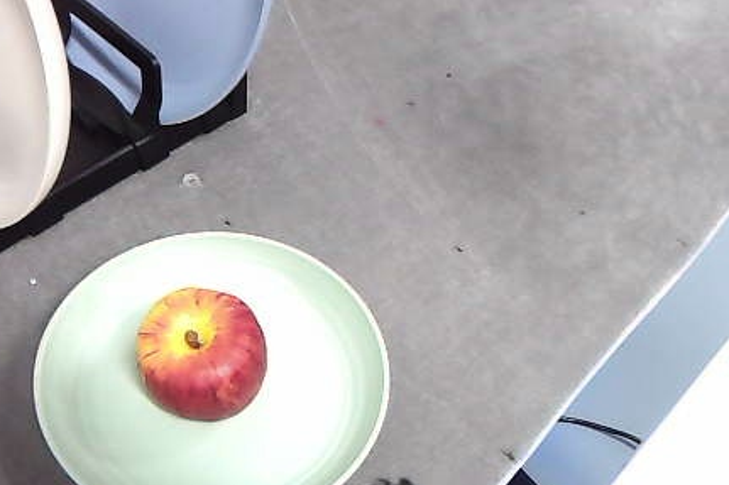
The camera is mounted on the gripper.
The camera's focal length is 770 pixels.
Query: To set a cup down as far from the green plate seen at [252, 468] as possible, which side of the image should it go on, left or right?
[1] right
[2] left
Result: 1
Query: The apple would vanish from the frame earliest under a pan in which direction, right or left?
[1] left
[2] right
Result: 2
